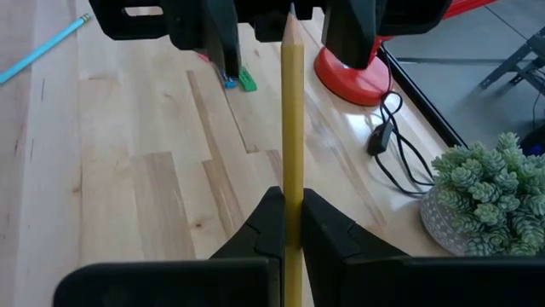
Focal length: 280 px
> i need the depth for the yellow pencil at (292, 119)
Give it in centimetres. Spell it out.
nine centimetres
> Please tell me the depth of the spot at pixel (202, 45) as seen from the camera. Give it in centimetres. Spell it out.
fourteen centimetres
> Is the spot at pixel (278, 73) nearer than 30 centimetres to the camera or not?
no
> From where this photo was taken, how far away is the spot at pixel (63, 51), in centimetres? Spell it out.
thirty-five centimetres
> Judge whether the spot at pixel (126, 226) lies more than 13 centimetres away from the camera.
yes
